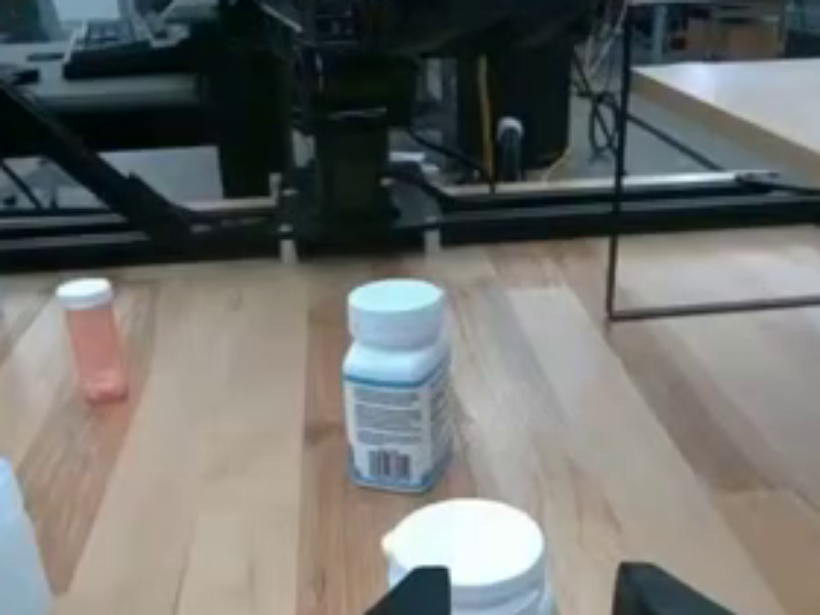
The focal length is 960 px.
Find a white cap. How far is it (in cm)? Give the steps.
Location: (396, 306)
Edges: (349, 313), (443, 313)
Size in the image = 443 - 349 = 94 px
Physical size: about 3.8 cm
Distance = focal length * physical size / size in the image = 960 * 3.8 / 94 = 38.8 cm
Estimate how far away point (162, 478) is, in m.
0.42
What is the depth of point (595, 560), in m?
0.37
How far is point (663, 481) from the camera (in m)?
0.41
